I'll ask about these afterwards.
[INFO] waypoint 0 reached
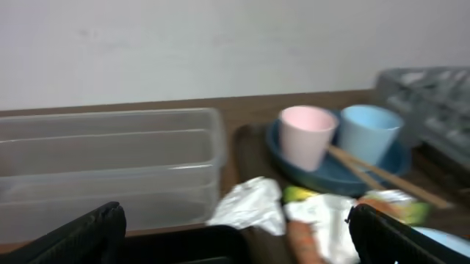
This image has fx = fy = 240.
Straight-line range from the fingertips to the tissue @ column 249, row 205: 18 cm.
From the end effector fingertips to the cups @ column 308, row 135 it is 24 cm.
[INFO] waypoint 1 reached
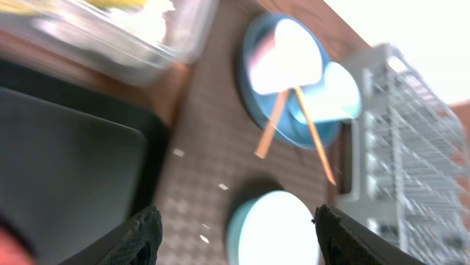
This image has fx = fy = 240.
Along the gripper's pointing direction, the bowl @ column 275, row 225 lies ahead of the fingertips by 16 cm.
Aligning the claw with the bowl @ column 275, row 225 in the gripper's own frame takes 5 cm to the right and 17 cm down.
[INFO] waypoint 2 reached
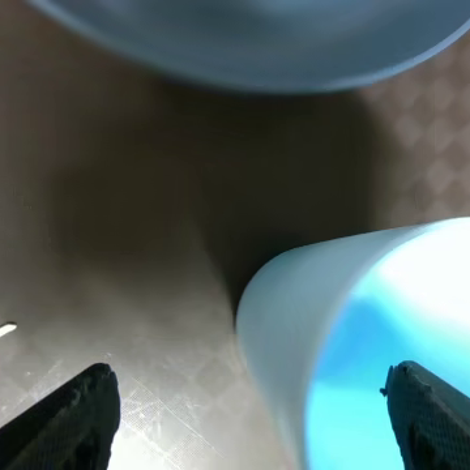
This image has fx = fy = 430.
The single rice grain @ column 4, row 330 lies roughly 9 cm from the fingertips.
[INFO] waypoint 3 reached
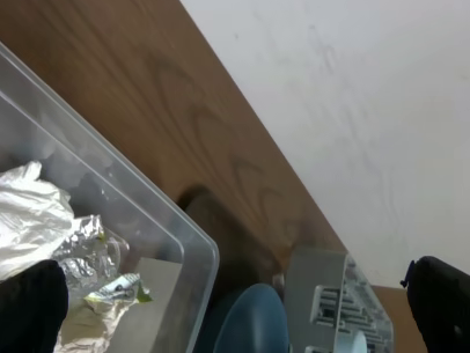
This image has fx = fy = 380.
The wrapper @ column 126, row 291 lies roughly 20 cm from the fingertips.
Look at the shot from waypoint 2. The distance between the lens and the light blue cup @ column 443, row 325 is 13 cm.
